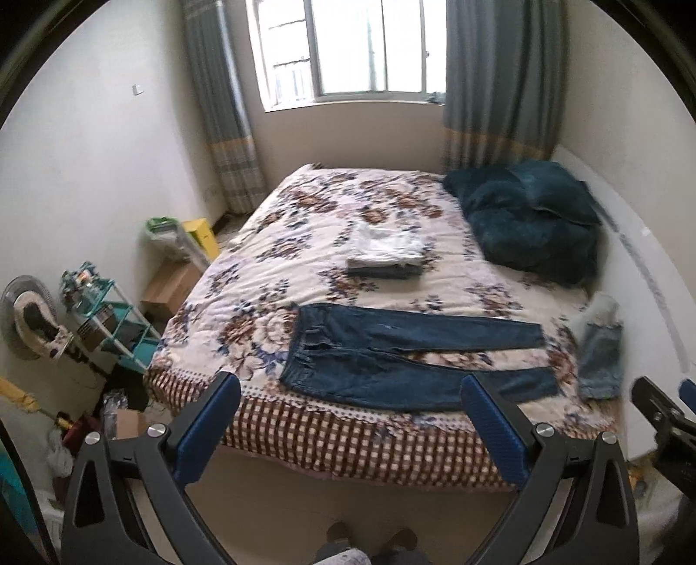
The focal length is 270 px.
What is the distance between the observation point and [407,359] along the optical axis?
30.08 inches

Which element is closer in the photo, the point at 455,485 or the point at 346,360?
the point at 455,485

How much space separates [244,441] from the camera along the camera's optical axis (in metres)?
0.633

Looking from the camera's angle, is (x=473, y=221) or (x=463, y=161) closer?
(x=473, y=221)

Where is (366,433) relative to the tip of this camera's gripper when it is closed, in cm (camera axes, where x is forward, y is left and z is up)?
(48.4, -3.9, -32.5)

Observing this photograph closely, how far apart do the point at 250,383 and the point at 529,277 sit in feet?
3.767

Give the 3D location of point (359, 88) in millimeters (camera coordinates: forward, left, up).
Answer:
(1593, -62, 1566)

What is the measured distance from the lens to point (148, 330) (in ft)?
3.959

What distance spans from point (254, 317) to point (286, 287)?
169 mm

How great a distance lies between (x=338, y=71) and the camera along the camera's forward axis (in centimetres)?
150.7

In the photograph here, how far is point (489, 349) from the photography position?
762 mm

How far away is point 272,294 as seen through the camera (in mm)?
972

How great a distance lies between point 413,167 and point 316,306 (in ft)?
4.983

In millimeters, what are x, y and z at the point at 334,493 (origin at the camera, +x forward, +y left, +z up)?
(900, 69, -853)

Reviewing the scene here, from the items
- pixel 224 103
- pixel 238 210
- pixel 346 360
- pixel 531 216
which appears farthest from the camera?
pixel 238 210

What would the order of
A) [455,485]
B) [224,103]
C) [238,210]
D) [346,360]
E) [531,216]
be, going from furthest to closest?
1. [238,210]
2. [224,103]
3. [531,216]
4. [346,360]
5. [455,485]

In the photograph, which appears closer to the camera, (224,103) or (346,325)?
(346,325)

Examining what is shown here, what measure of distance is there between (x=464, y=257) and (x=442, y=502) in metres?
1.085

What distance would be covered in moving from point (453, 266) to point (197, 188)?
6.804 ft

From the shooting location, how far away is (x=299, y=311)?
0.909 meters

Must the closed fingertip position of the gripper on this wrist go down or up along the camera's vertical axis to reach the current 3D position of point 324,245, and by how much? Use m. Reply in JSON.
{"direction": "up", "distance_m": 0.245}

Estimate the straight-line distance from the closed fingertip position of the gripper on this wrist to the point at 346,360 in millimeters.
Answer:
658

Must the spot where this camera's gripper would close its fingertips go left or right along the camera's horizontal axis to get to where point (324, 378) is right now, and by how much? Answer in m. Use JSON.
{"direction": "left", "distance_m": 0.076}

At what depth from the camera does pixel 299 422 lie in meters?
0.637

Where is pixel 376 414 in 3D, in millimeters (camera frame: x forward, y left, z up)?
(649, -68, -321)

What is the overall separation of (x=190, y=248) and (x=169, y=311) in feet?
1.484

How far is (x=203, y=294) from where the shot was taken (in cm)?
101.5
